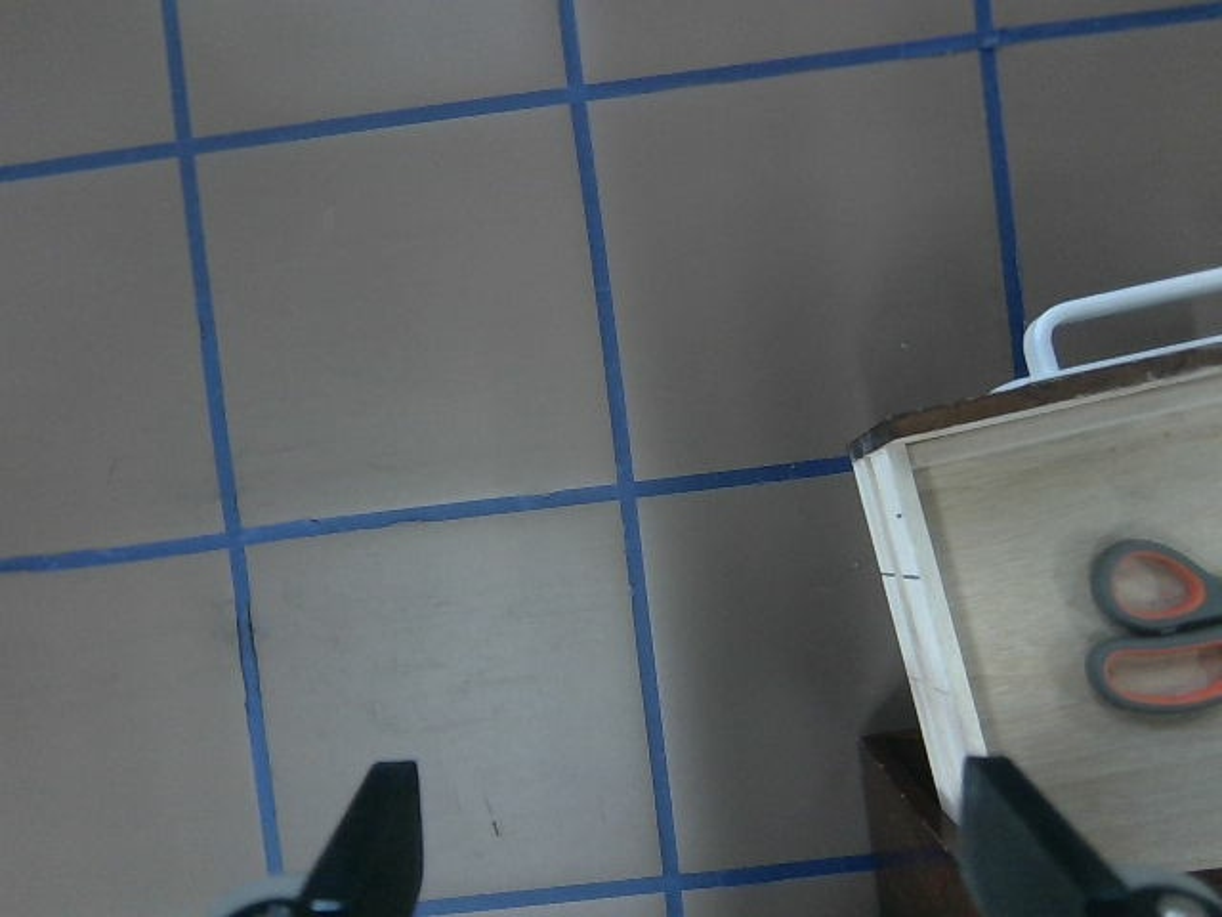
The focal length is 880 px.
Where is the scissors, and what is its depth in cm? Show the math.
Pixel: (1156, 669)
Endpoints: (1154, 541), (1154, 711)
Size in the image = 711 - 541 = 170 px
Real size ≈ 7.6 cm
Distance from the camera = focal length · real size / size in the image = 880 · 7.6 / 170 = 39.3 cm
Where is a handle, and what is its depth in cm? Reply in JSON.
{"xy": [1104, 300], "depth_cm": 39.1}
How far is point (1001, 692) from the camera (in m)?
0.409
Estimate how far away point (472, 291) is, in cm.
53.5
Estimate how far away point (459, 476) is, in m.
0.536
